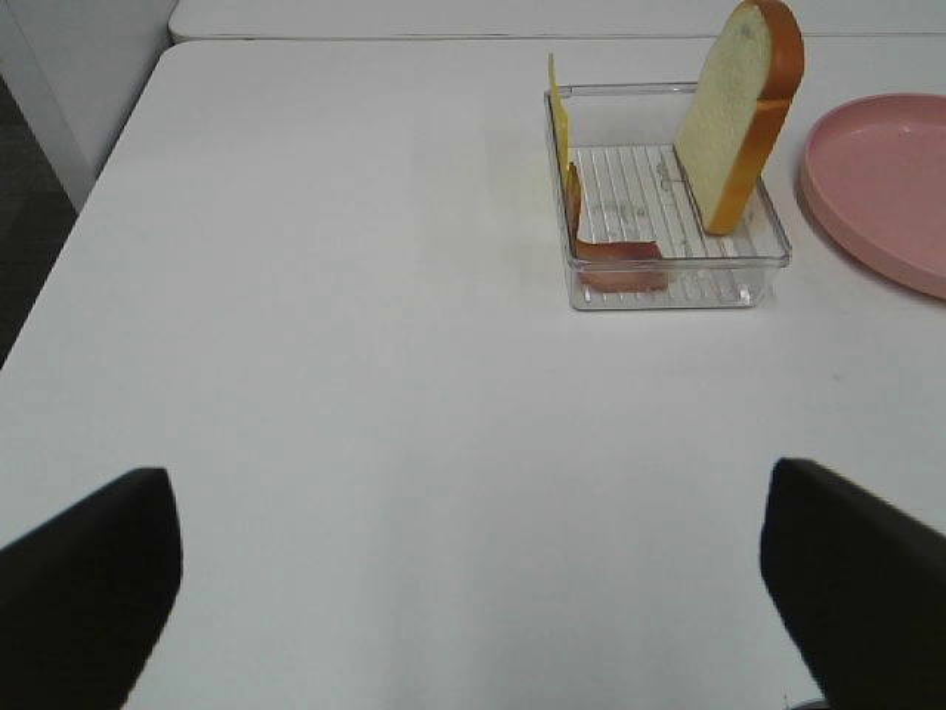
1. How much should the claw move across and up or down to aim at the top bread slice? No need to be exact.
0.18 metres to the right and 0.06 metres up
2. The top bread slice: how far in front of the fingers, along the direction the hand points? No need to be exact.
approx. 0.37 metres
